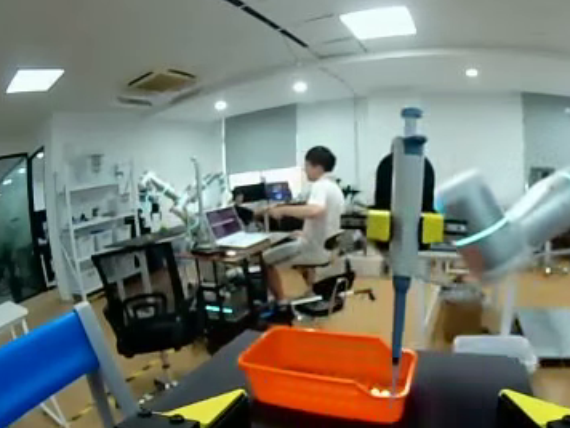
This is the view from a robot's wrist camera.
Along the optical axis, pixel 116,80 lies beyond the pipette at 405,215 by 3.28 meters.
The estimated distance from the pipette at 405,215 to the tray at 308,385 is 0.35 meters.
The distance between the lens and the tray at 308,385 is 0.48 meters.
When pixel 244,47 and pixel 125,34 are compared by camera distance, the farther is pixel 244,47.
